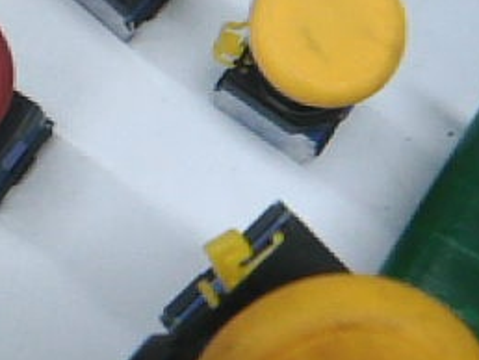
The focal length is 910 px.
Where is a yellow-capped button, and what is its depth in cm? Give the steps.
Pixel: (329, 15)
Edges: (251, 28), (405, 28)
Size in the image = 405 - 251 = 154 px
Actual size: about 3.7 cm
Distance = focal length * actual size / size in the image = 910 * 3.7 / 154 = 21.9 cm
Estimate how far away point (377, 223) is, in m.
0.291
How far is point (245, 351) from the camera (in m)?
0.110
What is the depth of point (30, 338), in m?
0.263
